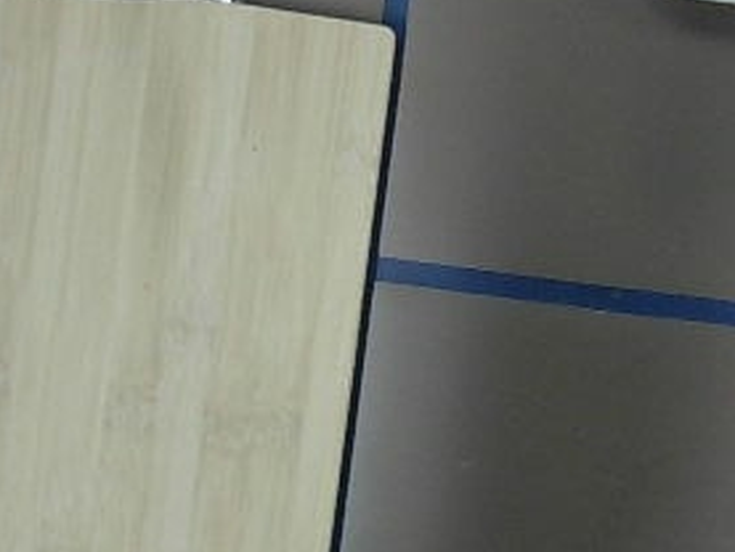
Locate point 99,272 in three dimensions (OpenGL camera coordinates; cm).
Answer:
(-10.2, 0.2, -47.8)

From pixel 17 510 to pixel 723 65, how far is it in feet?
1.062

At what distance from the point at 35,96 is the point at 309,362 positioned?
0.145 m

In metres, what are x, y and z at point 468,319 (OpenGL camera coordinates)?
(0.040, -0.017, -0.487)

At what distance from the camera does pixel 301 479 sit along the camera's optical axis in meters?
0.488

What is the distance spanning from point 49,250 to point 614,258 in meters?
0.218

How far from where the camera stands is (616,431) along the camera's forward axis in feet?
1.608

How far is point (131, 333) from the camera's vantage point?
48.1 cm

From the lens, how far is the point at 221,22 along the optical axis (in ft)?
1.526

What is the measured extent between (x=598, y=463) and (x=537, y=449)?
0.025 metres

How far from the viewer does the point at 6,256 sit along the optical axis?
1.572ft

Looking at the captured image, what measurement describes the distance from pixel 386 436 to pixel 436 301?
58mm

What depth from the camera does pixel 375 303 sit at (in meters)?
0.488

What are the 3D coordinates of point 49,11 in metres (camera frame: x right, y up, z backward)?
(-0.120, 0.100, -0.467)

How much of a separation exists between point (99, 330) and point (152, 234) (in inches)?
1.66

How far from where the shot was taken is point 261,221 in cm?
47.4

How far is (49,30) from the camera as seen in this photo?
0.468 m

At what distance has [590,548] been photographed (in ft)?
1.631
